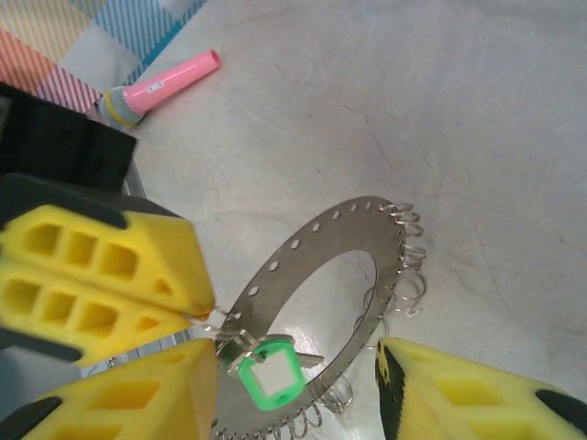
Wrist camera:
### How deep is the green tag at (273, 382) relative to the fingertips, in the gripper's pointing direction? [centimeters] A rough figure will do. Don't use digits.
Two centimetres.

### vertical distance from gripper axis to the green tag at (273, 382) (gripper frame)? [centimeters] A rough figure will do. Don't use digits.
Down by three centimetres.

